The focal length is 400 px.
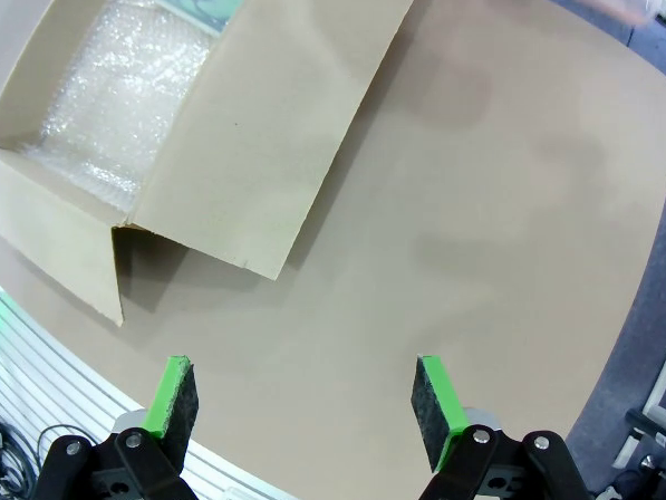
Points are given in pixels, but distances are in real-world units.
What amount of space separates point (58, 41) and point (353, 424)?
20.93 inches

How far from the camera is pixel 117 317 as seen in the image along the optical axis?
34.0cm

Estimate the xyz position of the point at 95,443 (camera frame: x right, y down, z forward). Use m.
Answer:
(-0.401, 0.321, 0.537)

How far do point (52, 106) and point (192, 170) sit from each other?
277 mm

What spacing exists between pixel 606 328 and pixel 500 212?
16.1cm

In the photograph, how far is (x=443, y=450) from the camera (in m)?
0.102

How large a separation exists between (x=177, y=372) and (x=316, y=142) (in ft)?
0.778

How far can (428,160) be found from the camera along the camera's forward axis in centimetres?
35.3

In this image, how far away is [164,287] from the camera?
37.9 cm

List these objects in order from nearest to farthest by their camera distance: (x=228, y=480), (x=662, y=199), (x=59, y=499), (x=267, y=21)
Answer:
(x=59, y=499)
(x=267, y=21)
(x=662, y=199)
(x=228, y=480)

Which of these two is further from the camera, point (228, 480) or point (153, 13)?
point (228, 480)

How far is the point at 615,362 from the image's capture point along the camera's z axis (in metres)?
1.109

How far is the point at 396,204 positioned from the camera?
0.355 metres

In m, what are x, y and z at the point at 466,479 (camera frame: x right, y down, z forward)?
(0.031, 0.053, 0.079)

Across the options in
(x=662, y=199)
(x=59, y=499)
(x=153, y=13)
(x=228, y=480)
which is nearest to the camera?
(x=59, y=499)

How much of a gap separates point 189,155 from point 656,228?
448 millimetres

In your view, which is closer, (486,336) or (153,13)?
(486,336)

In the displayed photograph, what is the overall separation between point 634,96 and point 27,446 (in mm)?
1110

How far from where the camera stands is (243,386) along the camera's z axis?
0.365 meters

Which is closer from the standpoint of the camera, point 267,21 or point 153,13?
point 267,21

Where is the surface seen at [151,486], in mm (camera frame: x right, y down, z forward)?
(-41, 52, 72)

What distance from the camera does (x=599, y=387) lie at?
3.653 feet

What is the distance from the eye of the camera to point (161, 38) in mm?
383
